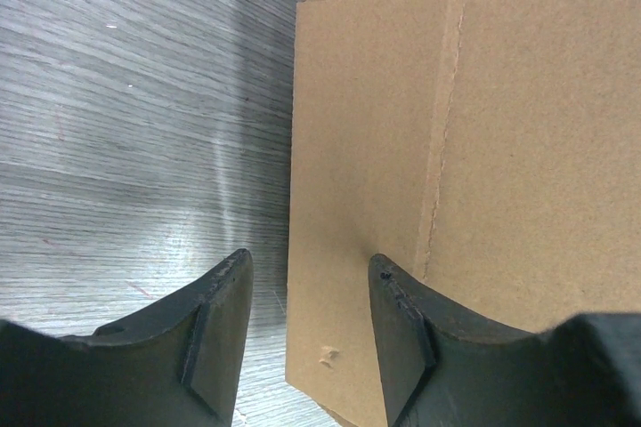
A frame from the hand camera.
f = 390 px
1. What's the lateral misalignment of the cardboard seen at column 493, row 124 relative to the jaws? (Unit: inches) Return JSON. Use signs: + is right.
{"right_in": 2.2}
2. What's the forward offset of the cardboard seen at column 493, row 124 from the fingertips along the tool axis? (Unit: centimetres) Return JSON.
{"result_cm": 1.5}
